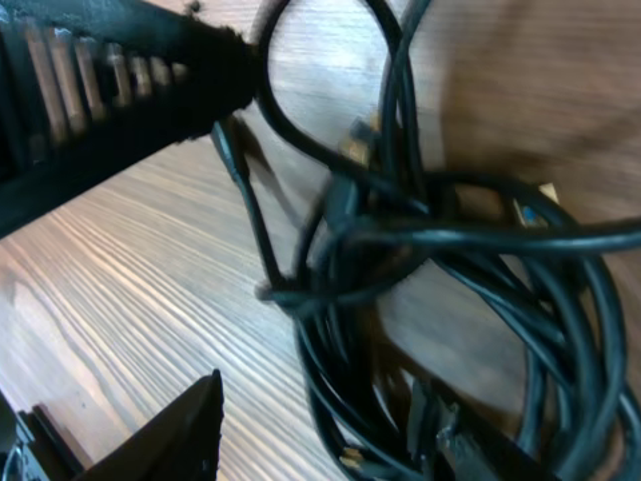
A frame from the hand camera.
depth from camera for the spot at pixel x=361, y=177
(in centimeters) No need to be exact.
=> It's about 15 cm away.
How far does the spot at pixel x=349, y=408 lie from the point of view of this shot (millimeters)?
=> Estimated at 169 mm.
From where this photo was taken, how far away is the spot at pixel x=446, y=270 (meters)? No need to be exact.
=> It's 0.14 m away.
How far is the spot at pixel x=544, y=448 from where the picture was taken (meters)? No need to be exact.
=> Around 0.13 m.
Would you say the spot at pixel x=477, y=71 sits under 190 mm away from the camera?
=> Yes.
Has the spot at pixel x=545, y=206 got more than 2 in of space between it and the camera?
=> Yes.
